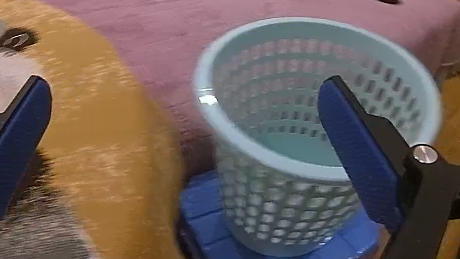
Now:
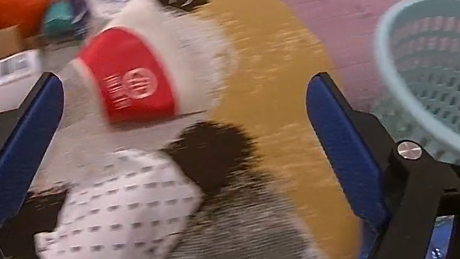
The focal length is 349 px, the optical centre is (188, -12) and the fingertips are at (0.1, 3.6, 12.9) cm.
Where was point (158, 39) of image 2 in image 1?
out of view
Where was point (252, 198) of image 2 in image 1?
[43, 210]
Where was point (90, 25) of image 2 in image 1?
out of view
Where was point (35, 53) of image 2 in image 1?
out of view
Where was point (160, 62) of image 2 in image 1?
out of view
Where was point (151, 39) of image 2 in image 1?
out of view
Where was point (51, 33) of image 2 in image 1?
out of view
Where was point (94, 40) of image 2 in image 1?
out of view
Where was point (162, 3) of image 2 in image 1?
out of view
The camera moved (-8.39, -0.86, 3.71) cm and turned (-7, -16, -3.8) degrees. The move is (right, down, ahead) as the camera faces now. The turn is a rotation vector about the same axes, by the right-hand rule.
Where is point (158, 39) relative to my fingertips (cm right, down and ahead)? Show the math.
Same point in image 1: out of view, so can't triangulate
Depth by eye ≈ 25.3 cm
Right of the camera = (x - centre x) × depth / focal length = (158 - 188) × 25.3 / 349 = -2.2 cm
Down from the camera = (y - centre y) × depth / focal length = (39 - (-12)) × 25.3 / 349 = 3.7 cm
From the fingertips = (right, down, depth) - fingertips = (-2.2, 3.7, 25.3) - (0.1, 3.6, 12.9) = (-2.3, 0.1, 12.4) cm
Between the fingers? no
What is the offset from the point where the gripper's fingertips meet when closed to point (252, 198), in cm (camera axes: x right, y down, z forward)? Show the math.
Same point in image 1: (43, 210)
Lens distortion: too large to triangulate
Depth by eye ≈ 17.4 cm
Right of the camera ≈ 3.7 cm
Down from the camera ≈ 12.2 cm
From the fingertips = (right, down, depth) - fingertips = (3.7, 12.2, 17.4) - (0.1, 3.6, 12.9) = (3.6, 8.6, 4.5) cm
Between the fingers? no
